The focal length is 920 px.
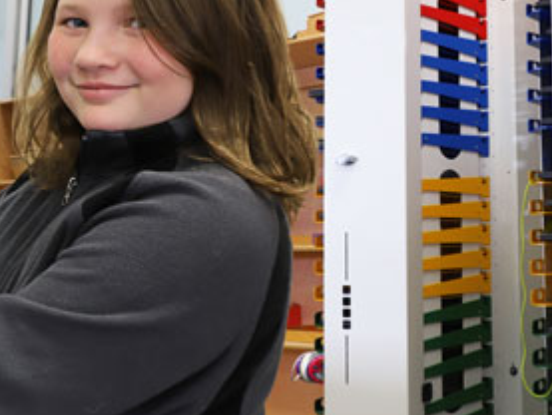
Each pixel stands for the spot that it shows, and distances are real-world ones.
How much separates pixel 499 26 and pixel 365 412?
1.24m

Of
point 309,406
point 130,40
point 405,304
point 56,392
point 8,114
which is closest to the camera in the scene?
point 56,392

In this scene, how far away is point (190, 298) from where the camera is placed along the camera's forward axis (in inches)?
29.2

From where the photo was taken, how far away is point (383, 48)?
2.27m

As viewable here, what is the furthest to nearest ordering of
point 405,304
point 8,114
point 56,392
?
1. point 8,114
2. point 405,304
3. point 56,392

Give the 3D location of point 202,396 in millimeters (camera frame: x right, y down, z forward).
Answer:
(-63, 160, 791)

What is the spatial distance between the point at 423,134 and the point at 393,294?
0.43 meters

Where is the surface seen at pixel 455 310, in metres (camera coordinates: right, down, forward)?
(0.47, 0.27, 2.53)

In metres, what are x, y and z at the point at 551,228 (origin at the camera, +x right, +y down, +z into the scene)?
(0.64, 0.05, 2.23)

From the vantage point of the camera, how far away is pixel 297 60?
9.98 ft

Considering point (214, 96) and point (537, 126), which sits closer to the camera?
point (214, 96)

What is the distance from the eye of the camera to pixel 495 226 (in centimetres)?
278

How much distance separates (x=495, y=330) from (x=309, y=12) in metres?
1.36

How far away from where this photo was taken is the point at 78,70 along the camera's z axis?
861 mm

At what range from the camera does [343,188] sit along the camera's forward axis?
2328mm

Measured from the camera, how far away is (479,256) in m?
2.63

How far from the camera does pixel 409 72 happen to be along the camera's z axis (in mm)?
2273

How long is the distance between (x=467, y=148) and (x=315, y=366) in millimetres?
722

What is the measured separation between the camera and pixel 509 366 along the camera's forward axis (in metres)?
2.77

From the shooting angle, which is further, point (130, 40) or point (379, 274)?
point (379, 274)

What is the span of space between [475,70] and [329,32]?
0.51 metres

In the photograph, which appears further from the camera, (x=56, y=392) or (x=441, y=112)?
(x=441, y=112)

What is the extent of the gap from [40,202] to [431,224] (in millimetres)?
1637
